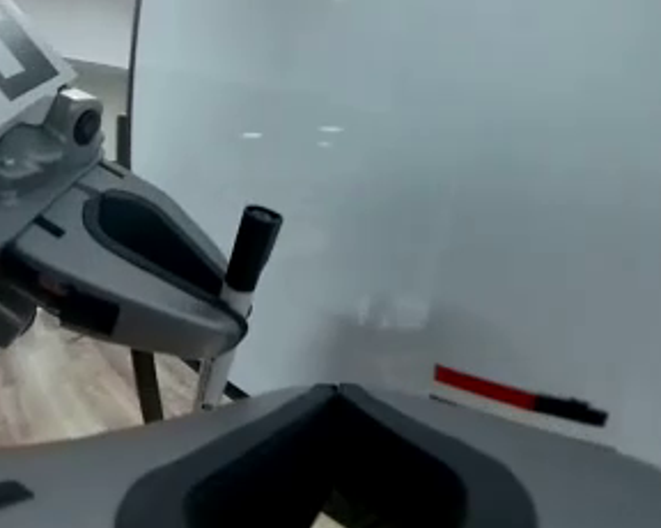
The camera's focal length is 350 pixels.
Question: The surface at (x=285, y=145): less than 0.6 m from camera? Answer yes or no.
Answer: yes

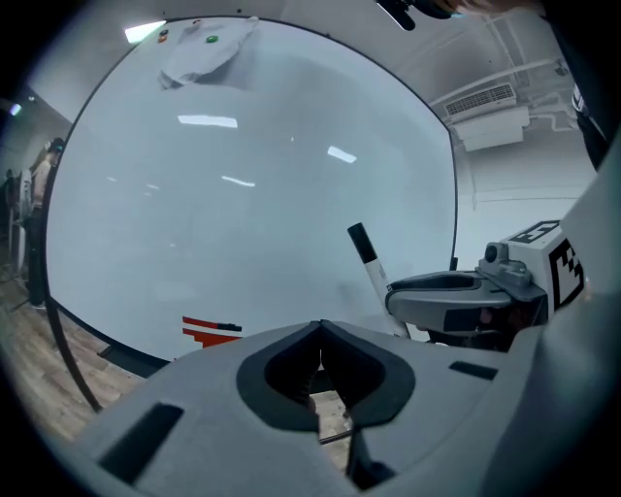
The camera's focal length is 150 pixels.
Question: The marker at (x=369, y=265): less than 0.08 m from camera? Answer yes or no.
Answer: no

